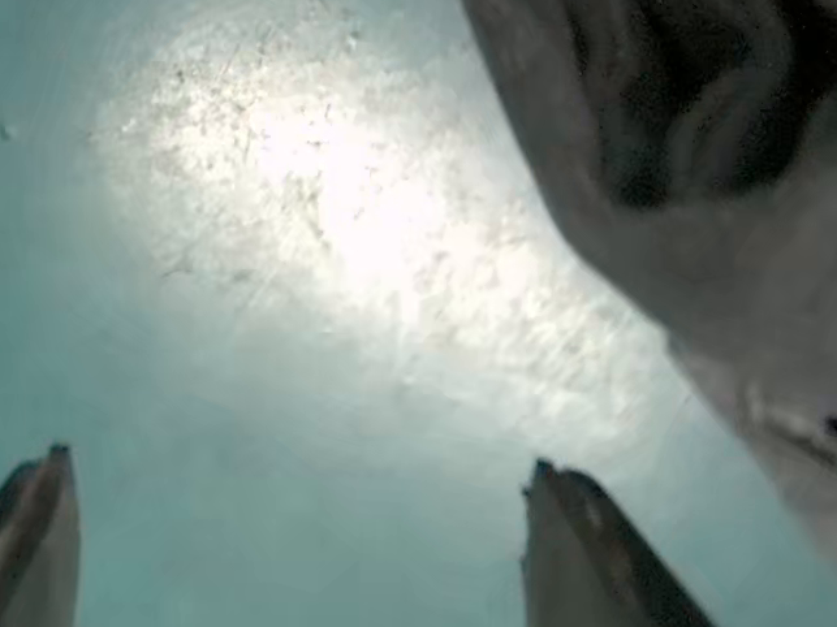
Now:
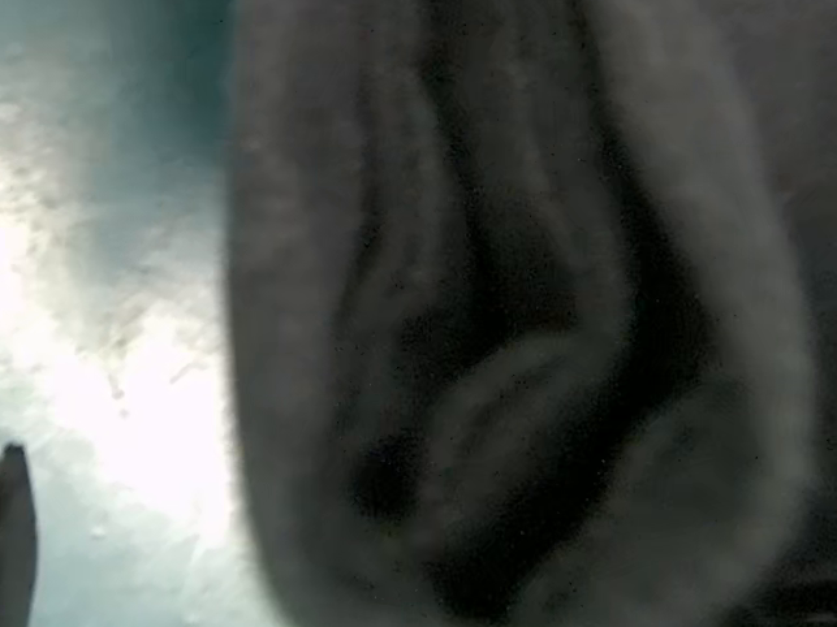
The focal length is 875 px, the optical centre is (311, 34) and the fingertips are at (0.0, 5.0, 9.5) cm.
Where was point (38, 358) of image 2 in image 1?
[258, 217]
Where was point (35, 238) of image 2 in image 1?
[236, 135]
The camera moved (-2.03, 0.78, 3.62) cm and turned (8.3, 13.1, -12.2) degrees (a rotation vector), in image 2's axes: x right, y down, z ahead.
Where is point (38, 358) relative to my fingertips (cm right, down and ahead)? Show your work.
In image 1: (258, 217)
Lens distortion: small
Without the rotation = (258, 217) rotated by (-8.3, -13.1, 12.2) degrees = (-11, 327)
Disparity in x = -11 − 38 = -49 px
Pixels from centre = -11 − 311 = -322 px
Depth = (focal length × move right − pixels from centre × move ahead) ÷ disparity = (875 × (-2.03) − (-322) × 3.62) ÷ (-49) = (-1776.25 − (-1165.64)) ÷ (-49) = -610.61 ÷ (-49) = 12.5 cm
Right of the camera ≈ -3.9 cm
Down from the camera ≈ 4.3 cm
Offset = (right, down, depth) − fingertips = (-3.9, 4.3, 12.5) − (0.0, 5.0, 9.5) = (-3.9, -0.7, 3.0) cm
Is that point where the fingertips would close? no
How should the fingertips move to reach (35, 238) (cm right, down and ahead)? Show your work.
In image 1: (236, 135)
Lens distortion: small
Without the rotation = (236, 135) rotated by (-8.3, -13.1, 12.2) degrees = (-13, 233)
Disparity in x = -13 − 35 = -48 px
Pixels from centre = -13 − 311 = -324 px
Depth = (focal length × move right − pixels from centre × move ahead) ÷ disparity = (875 × (-2.03) − (-324) × 3.62) ÷ (-48) = (-1776.25 − (-1172.88)) ÷ (-48) = -603.37 ÷ (-48) = 12.6 cm
Right of the camera ≈ -4.0 cm
Down from the camera ≈ 2.8 cm
Offset = (right, down, depth) − fingertips = (-4.0, 2.8, 12.6) − (0.0, 5.0, 9.5) = (-4.0, -2.2, 3.1) cm
Is that point where the fingertips would close? no
